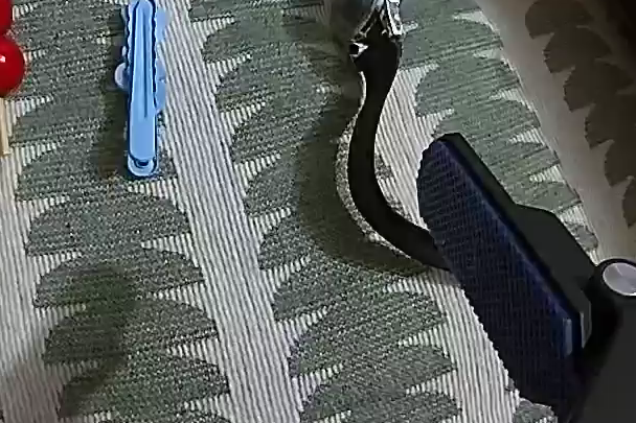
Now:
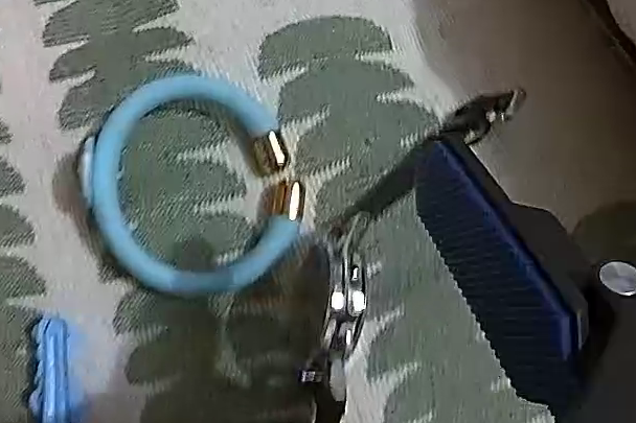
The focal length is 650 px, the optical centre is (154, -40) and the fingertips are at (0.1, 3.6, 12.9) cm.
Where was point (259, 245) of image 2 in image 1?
out of view
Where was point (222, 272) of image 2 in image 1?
out of view
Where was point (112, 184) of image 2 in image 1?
out of view
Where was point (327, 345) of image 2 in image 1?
[380, 6]
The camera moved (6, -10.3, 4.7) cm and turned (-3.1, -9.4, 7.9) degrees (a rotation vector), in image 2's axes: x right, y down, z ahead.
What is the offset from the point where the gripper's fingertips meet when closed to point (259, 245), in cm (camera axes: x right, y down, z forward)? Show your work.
Match in image 1: out of view, so can't triangulate
Estimated depth ≈ 16.6 cm
Right of the camera ≈ 2.9 cm
Down from the camera ≈ 7.9 cm
Offset = (right, down, depth) − fingertips = (2.9, 7.9, 16.6) − (0.1, 3.6, 12.9) = (2.8, 4.3, 3.7) cm
Between the fingers? no
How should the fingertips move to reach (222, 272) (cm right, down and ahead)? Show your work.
Match in image 1: out of view, so can't triangulate
Estimated depth ≈ 16.5 cm
Right of the camera ≈ 1.9 cm
Down from the camera ≈ 8.7 cm
Offset = (right, down, depth) − fingertips = (1.9, 8.7, 16.5) − (0.1, 3.6, 12.9) = (1.8, 5.1, 3.6) cm
Between the fingers? no
